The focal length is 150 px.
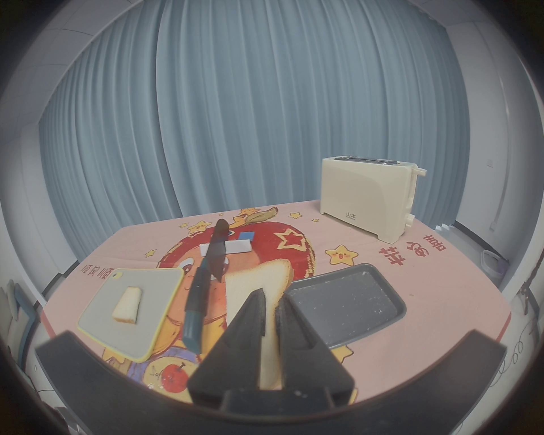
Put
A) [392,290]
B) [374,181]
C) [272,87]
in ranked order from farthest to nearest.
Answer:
[272,87], [374,181], [392,290]

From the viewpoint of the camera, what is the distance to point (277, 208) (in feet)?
1.635

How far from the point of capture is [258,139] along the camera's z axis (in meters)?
0.855

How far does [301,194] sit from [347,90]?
798 millimetres

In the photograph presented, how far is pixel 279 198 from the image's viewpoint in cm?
103.2

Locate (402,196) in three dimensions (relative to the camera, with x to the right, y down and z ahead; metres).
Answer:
(0.249, -0.040, 0.226)

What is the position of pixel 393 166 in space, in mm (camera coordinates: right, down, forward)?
(227, -96, 222)

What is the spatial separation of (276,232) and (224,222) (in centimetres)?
12.8

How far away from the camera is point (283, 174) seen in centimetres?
96.1

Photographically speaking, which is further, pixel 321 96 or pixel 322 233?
pixel 321 96

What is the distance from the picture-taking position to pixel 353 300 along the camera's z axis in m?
0.175

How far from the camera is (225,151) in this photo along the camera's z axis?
2.852ft

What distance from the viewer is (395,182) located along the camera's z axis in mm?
224

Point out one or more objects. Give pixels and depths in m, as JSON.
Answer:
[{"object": "dark tray", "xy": [345, 303], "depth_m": 0.173}]

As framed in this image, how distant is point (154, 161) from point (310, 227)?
112.5 cm

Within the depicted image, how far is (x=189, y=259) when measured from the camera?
0.303 meters

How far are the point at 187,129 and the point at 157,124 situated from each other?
250 millimetres

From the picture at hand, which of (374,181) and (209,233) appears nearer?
(374,181)
